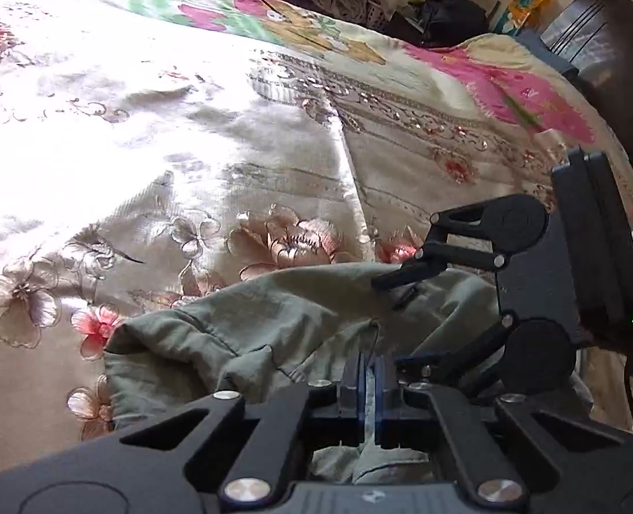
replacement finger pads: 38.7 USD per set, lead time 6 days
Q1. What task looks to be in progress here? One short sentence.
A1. The grippers seem to be handling or folding a gray-green cloth.

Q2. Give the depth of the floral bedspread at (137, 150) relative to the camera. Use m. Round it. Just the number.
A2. 0.35

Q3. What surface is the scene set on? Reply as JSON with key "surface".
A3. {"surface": "bed"}

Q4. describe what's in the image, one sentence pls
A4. Two black robotic grippers are at a gray-green piece of fabric lying on a shiny beige bedspread with embroidered flowers.

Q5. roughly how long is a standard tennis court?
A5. A standard tennis court is about 23.77 m long.

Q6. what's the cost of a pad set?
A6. 38.7 USD per set

